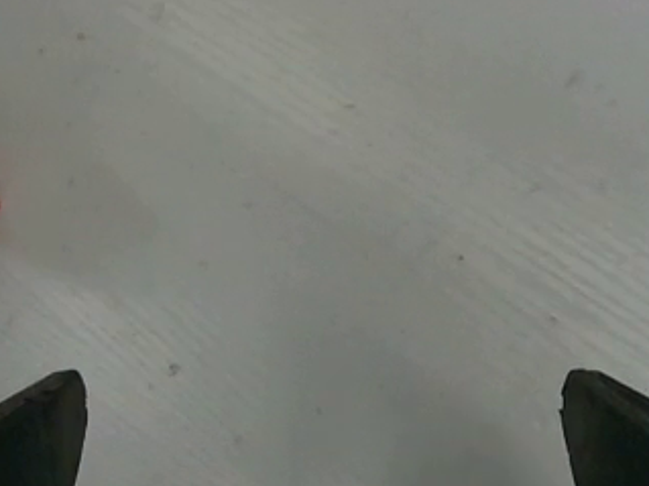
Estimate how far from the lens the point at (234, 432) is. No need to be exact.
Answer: I'd say 10 in.
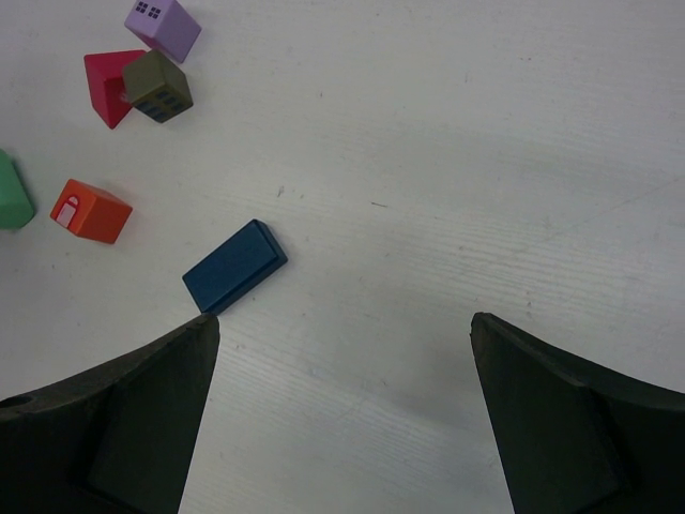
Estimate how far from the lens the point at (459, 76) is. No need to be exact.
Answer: I'd say 9 in.
